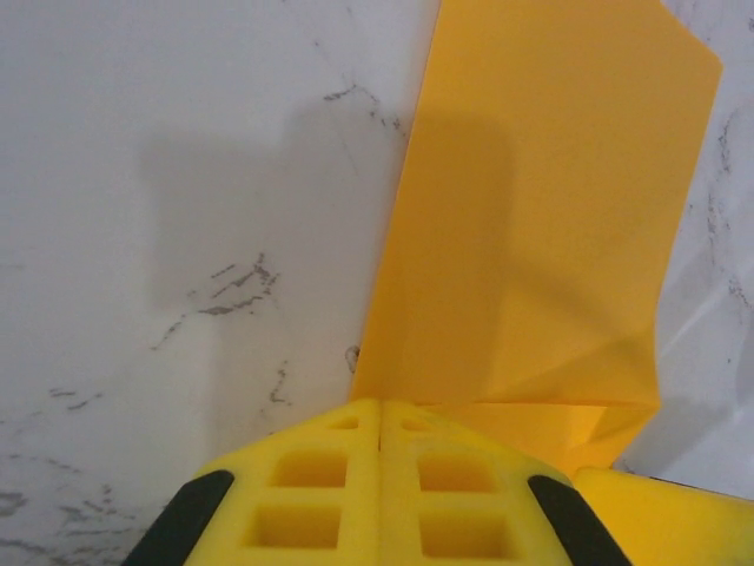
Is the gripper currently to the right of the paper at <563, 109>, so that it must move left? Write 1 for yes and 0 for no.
0
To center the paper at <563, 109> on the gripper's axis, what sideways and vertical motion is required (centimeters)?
4.1 cm right and 5.6 cm up
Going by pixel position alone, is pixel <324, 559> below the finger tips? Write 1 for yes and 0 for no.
1
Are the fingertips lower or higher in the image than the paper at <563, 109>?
lower
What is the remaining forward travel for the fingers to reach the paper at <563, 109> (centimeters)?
4.1 cm
